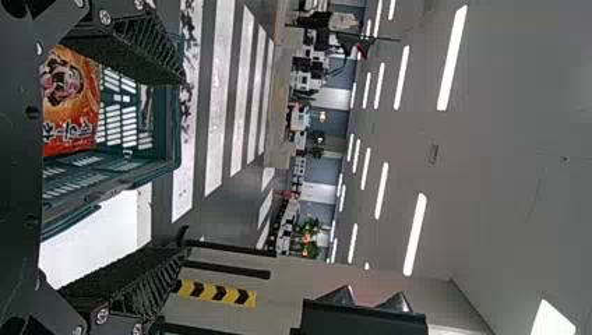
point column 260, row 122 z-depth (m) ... 5.78
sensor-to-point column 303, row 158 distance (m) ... 13.29
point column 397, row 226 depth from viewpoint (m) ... 5.14
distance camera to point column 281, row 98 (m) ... 7.35
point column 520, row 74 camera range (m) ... 2.49
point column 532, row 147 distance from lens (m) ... 2.22
